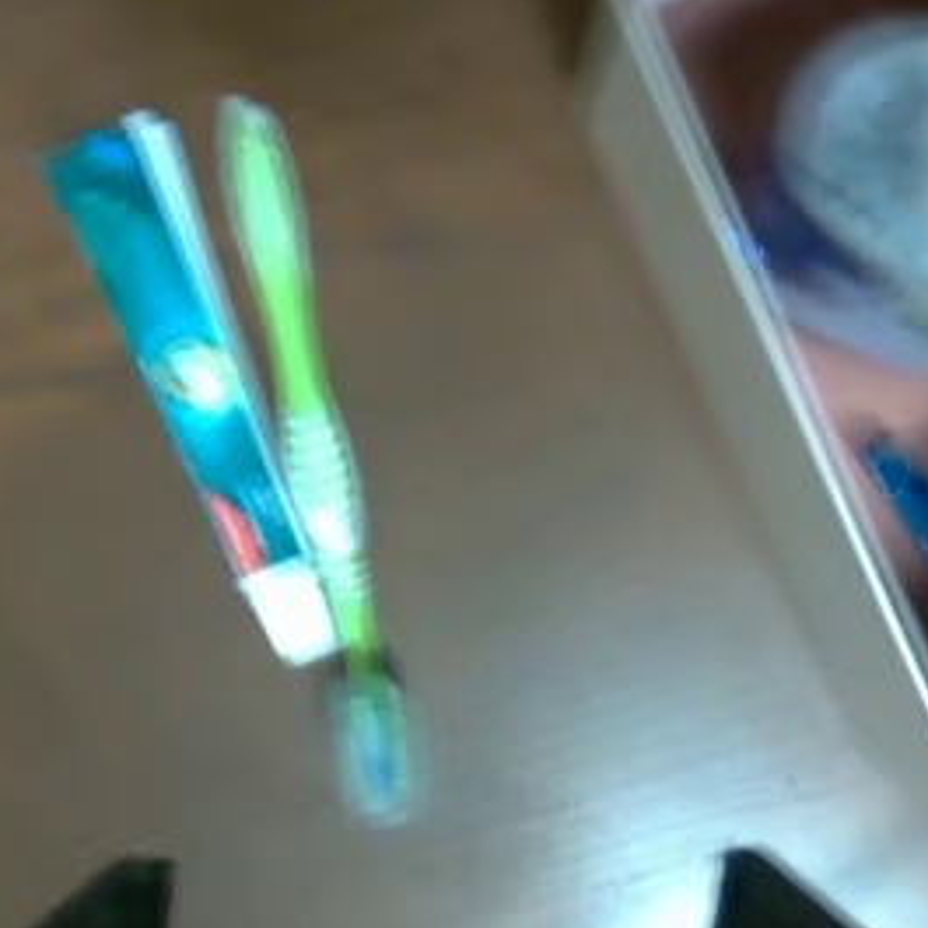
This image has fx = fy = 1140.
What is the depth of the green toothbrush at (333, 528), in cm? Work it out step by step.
True span ≈ 19.9 cm
Edge pixels: (249, 102), (392, 824)
Apparent span = √((392 − 249)² + (824 − 102)²) = 736 px
Depth = focal length × true span / apparent span = 1140 × 19.9 / 736 = 30.8 cm
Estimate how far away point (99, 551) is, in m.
0.313
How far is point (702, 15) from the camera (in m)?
0.289
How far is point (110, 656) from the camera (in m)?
0.316
